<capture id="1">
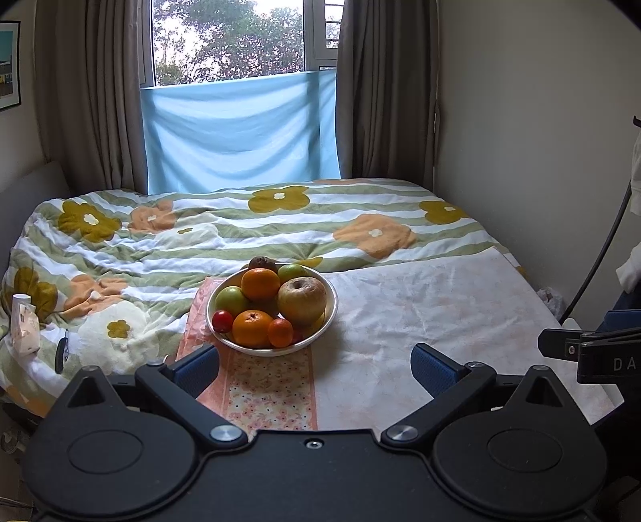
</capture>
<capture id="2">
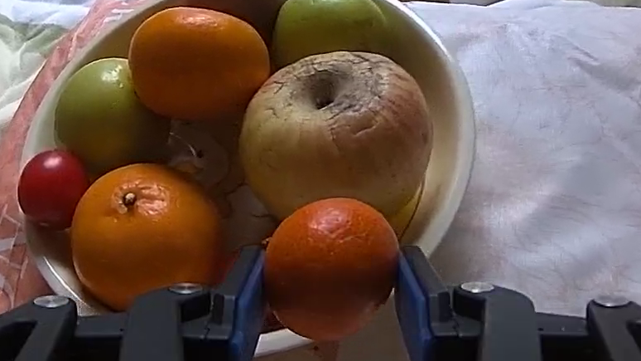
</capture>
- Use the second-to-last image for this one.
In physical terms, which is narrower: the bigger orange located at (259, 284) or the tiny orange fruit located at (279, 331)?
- the tiny orange fruit
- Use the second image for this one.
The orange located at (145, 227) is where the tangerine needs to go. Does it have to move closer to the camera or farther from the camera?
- farther
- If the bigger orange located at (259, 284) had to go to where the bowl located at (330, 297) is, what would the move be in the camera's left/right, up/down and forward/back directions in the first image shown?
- right by 10.6 cm; down by 2.3 cm; forward by 3.3 cm
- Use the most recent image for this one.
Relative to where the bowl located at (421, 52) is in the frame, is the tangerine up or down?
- down
